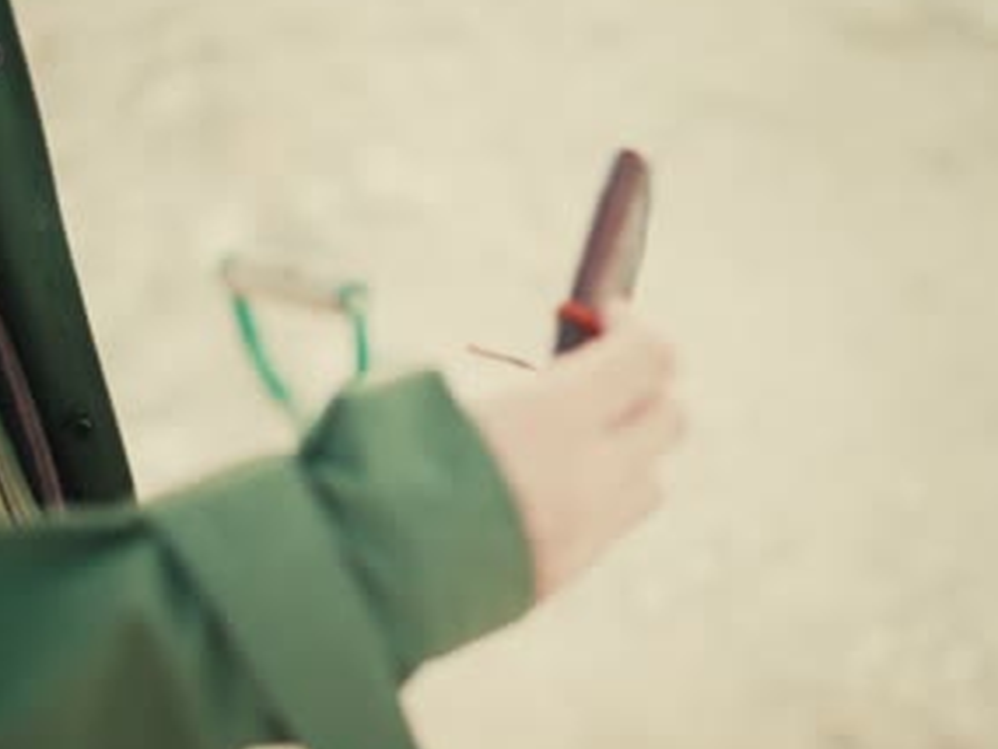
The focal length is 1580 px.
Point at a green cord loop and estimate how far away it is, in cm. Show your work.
Location: (267, 365)
Edges: (250, 362), (365, 323)
Size in pixels = √((365 - 250)² + (362 - 323)²) = 121 px
Real size ≈ 5.6 cm
Depth = focal length × real size / size in pixels = 1580 × 5.6 / 121 = 73.1 cm
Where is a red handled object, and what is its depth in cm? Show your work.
Location: (607, 253)
Edges: (565, 351), (642, 159)
Size in pixels = √((642 - 565)² + (351 - 159)²) = 207 px
Real size ≈ 8.2 cm
Depth = focal length × real size / size in pixels = 1580 × 8.2 / 207 = 62.6 cm
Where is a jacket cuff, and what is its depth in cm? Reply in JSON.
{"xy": [299, 621], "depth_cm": 48.7}
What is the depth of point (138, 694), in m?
0.475
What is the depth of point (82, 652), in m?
0.465
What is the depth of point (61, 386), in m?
0.697
